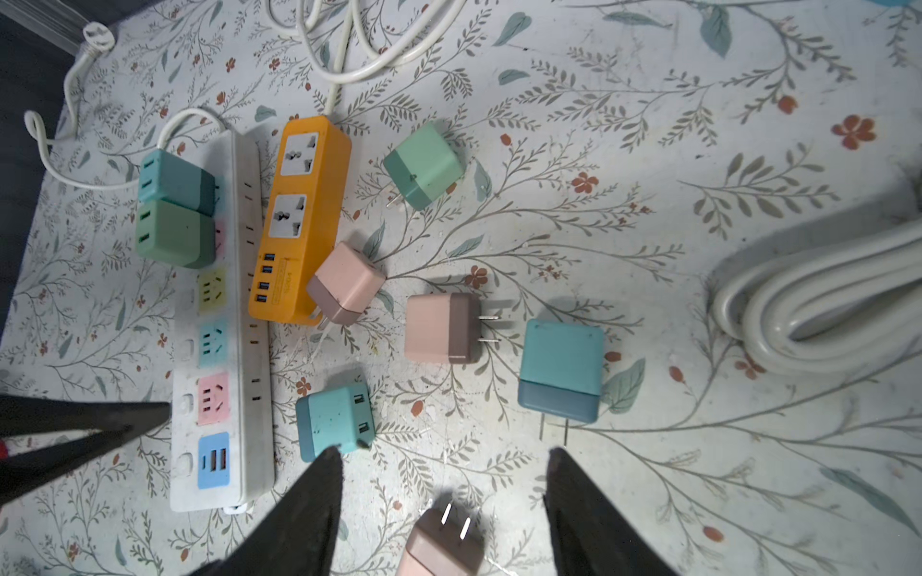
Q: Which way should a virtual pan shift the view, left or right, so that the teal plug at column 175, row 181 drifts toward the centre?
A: Left
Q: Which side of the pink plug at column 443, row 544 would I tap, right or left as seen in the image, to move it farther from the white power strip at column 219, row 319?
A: Left
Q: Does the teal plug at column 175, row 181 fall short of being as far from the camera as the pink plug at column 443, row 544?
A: No
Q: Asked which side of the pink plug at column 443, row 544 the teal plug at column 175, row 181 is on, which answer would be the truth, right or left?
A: Left
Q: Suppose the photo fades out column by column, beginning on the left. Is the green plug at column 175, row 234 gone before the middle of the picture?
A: Yes
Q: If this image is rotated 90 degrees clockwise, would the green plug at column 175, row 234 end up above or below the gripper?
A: Above
